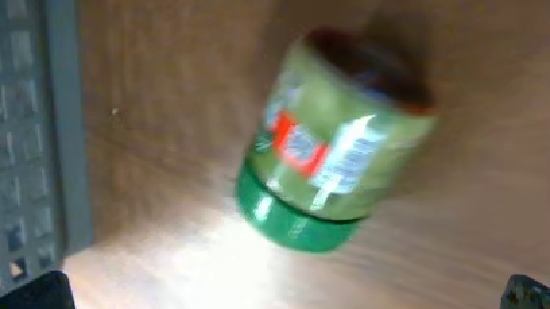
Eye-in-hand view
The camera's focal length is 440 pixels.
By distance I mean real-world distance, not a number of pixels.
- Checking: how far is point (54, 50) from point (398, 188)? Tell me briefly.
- Around 295 millimeters, point to point.
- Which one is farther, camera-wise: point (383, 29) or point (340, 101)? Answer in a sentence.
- Point (383, 29) sits farther back.
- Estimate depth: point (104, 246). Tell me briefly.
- Depth: 437 millimeters.
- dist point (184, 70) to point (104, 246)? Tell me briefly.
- Looks like 222 millimeters.
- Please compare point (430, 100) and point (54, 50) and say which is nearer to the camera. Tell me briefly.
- Closer: point (430, 100)
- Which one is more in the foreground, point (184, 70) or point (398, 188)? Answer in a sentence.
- It looks like point (398, 188) is nearer.
